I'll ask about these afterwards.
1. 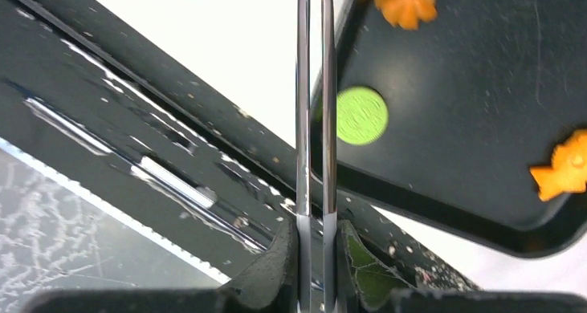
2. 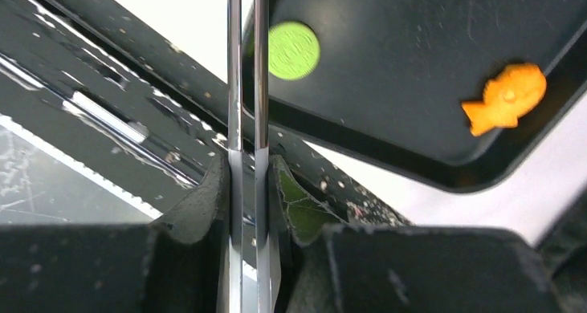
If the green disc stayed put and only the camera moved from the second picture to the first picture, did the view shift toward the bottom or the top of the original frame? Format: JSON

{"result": "the top"}

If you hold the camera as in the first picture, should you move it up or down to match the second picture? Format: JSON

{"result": "down"}

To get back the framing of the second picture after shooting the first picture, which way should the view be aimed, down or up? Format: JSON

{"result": "down"}

